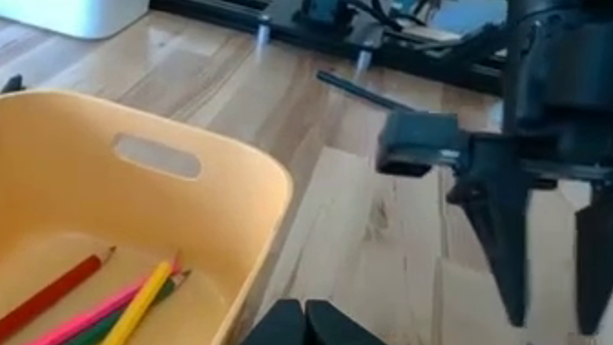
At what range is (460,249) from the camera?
0.375m

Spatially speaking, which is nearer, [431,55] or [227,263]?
[227,263]

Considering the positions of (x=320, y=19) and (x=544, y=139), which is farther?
(x=320, y=19)

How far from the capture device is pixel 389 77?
23.76 inches

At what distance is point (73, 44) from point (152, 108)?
0.133 m

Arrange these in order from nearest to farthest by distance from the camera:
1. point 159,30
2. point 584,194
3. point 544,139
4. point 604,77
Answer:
point 604,77, point 544,139, point 584,194, point 159,30

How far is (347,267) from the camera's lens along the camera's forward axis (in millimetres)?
337

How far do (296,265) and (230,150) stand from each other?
0.092 metres

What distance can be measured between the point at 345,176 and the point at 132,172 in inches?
7.14

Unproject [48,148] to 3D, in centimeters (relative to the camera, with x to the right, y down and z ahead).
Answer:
(-12.5, -1.2, 27.7)

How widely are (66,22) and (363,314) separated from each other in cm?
39.3

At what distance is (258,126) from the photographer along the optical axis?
0.462 metres

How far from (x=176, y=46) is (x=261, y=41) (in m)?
0.092

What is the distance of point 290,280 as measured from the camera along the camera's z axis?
31.7 cm

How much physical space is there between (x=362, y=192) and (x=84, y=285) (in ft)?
0.663

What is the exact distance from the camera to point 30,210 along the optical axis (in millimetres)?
285

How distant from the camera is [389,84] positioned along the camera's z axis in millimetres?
589

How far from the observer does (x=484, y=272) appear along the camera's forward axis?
35.9cm

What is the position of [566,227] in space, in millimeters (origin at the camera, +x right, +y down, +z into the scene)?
(181, 39, 428)

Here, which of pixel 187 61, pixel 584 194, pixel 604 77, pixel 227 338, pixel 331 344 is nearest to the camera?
pixel 331 344

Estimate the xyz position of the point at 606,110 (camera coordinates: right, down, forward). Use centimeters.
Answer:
(12.1, -2.4, 25.3)

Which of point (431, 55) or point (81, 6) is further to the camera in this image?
point (431, 55)

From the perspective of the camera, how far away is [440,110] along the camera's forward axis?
1.835 ft
